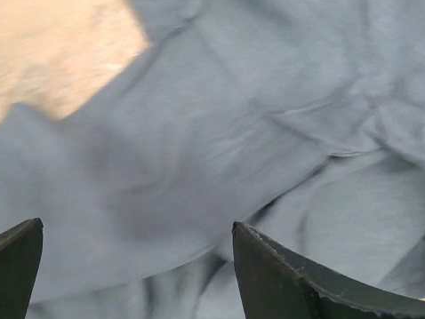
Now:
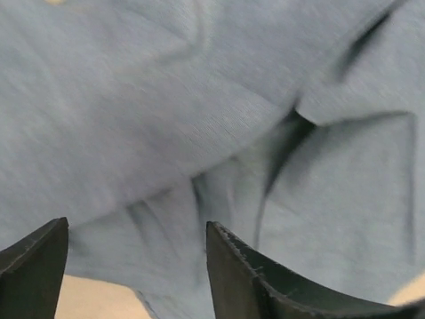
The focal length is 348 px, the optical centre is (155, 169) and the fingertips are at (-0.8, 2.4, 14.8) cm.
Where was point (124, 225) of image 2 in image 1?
[86, 305]
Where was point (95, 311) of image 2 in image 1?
out of view
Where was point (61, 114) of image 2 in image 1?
[51, 210]
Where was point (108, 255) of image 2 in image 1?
out of view
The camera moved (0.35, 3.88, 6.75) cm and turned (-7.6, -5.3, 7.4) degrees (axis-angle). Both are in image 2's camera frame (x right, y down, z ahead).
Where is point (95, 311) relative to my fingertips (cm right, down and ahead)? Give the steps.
Match in image 1: out of view, so can't triangulate
Estimated depth ≈ 28.0 cm
Right of the camera = (x − centre x) × depth ÷ focal length = (95 − 155) × 28.0 ÷ 348 = -4.8 cm
Down from the camera = (y − centre y) × depth ÷ focal length = (311 − 169) × 28.0 ÷ 348 = 11.4 cm
From the fingertips = (right, down, depth) − fingertips = (-4.8, 11.4, 28.0) − (-0.8, 2.4, 14.8) = (-4.0, 9.0, 13.2) cm
If I closed now, would that point be between the fingertips? no
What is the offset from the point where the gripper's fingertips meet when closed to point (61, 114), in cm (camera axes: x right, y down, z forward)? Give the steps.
Match in image 1: (51, 210)
Lens distortion: small
With the camera's turn undone = (51, 210) rotated by (7.6, 5.3, -7.4) degrees = (89, 174)
Parallax in y = 174 − 114 = 60 px
Pixels from centre = 174 − 169 = 5 px
Depth = (focal length × move down − pixels from centre × move ahead) ÷ parallax = (348 × 3.88 − 5 × 6.75) ÷ 60 = (1350.24 − 33.75) ÷ 60 = 1316.49 ÷ 60 = 21.9 cm
Right of the camera = (x − centre x) × depth ÷ focal length = (61 − 155) × 21.9 ÷ 348 = -5.9 cm
Down from the camera = (y − centre y) × depth ÷ focal length = (114 − 169) × 21.9 ÷ 348 = -3.5 cm
From the fingertips = (right, down, depth) − fingertips = (-5.9, -3.5, 21.9) − (-0.8, 2.4, 14.8) = (-5.1, -5.9, 7.1) cm
If I closed now, would that point be between the fingertips? no
